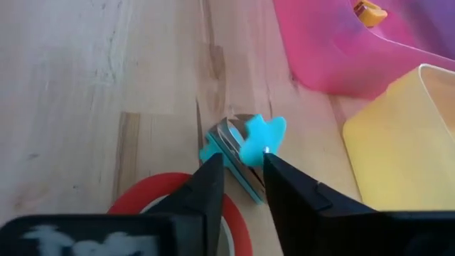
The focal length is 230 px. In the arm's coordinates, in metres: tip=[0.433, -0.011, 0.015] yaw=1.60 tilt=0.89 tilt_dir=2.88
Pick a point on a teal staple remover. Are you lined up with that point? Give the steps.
Teal staple remover: at (244, 136)
Spot straight below the gripper: (247, 168)
Offset right in the image ~ 0.000 m
Offset up in the image ~ 0.018 m
Image right, in the arm's axes = (cos(yaw), sin(yaw)) = (cos(1.60), sin(1.60)) = (-0.029, 1.000)
Image up, in the arm's axes = (-sin(yaw), cos(yaw)) = (-1.000, -0.029)
Move = offset right * image right + offset up * image up = 0.000 * (-0.029, 1.000) + 0.018 * (-1.000, -0.029) = (-0.018, -0.001) m
New position = tip + move = (0.433, -0.011) + (-0.018, -0.001) = (0.415, -0.012) m
Length of the move = sqrt((-0.018)**2 + (-0.001)**2) = 0.018 m
Lined up (within 0.02 m)? 0.018 < 0.02, so yes
